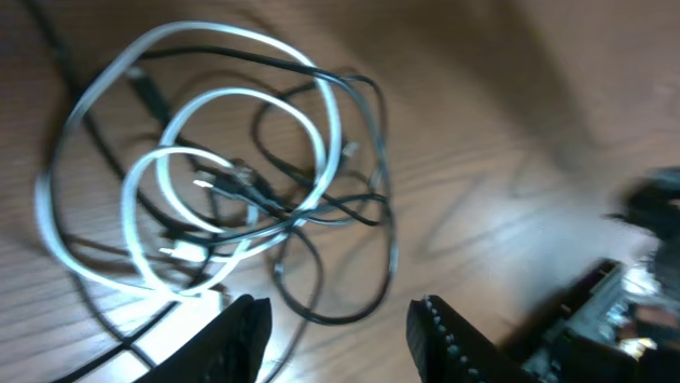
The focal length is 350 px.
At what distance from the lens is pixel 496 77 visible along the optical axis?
34.1cm

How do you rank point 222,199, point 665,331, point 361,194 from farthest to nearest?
point 665,331, point 361,194, point 222,199

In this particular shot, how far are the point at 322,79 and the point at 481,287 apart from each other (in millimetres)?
262

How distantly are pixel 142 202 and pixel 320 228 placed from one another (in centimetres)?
11.3

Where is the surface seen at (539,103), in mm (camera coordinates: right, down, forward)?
(222, -98, 386)

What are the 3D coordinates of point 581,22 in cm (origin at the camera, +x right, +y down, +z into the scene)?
(29.4, -20.6, 42.1)

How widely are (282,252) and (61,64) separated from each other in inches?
6.13

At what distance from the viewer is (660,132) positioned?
59.5cm

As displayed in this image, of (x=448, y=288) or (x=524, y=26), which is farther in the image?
(x=524, y=26)

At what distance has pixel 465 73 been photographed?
31.7 centimetres

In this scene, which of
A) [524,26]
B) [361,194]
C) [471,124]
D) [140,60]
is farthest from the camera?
[524,26]

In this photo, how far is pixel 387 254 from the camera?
28.6 cm

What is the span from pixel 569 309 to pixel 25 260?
0.520m

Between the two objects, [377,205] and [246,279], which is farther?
[377,205]

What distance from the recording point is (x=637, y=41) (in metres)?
0.512

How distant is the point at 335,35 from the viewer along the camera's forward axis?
0.797ft

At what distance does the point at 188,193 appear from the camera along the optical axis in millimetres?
201

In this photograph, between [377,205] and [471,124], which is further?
[471,124]

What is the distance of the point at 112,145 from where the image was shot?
179 millimetres

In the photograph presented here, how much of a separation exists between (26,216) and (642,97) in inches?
29.36

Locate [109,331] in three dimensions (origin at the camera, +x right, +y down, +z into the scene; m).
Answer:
(-0.123, 0.075, 0.185)

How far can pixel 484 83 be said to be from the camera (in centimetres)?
33.3

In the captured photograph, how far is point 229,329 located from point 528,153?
1.291 feet
